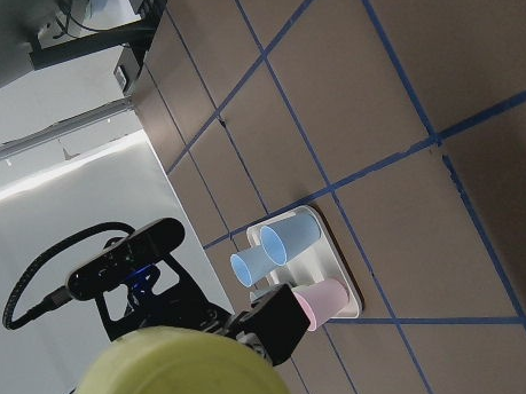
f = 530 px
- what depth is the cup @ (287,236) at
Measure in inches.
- About 36 inches
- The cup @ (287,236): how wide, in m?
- About 0.07 metres
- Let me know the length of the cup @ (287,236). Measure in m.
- About 0.10 metres
